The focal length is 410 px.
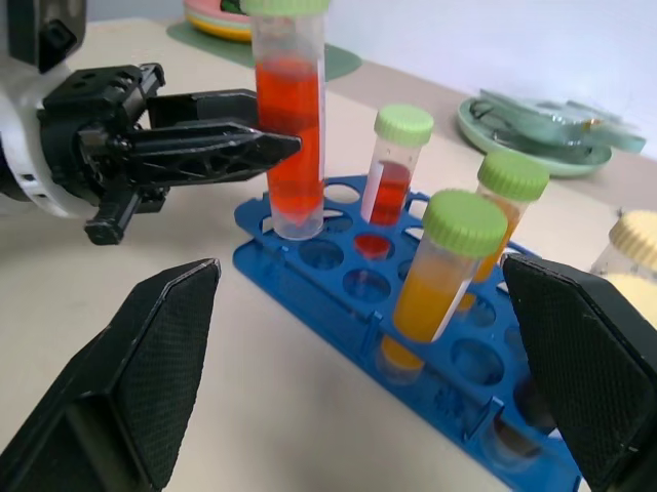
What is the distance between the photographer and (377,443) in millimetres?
213

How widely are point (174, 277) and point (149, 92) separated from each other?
0.574 ft

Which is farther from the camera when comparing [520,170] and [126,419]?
[520,170]

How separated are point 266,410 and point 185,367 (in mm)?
155

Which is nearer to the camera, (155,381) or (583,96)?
(155,381)

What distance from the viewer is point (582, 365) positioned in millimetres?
70

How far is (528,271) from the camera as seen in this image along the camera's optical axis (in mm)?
90

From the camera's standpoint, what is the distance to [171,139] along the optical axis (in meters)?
0.180

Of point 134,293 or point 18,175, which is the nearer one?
point 134,293

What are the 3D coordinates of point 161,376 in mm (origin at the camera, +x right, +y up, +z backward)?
(-27, -22, -69)

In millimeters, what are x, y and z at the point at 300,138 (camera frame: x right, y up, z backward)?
(-11, 52, -201)

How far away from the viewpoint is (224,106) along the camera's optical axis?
0.775 feet

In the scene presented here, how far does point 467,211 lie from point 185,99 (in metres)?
0.164

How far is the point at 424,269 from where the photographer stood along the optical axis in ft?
0.603

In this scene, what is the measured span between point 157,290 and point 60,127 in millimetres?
142

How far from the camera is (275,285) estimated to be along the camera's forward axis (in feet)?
0.884

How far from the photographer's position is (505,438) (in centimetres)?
20.2

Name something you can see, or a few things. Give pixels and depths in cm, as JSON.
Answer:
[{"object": "red test tube", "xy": [290, 123], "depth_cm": 19.9}, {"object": "blue rack", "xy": [309, 275], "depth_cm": 23.6}]
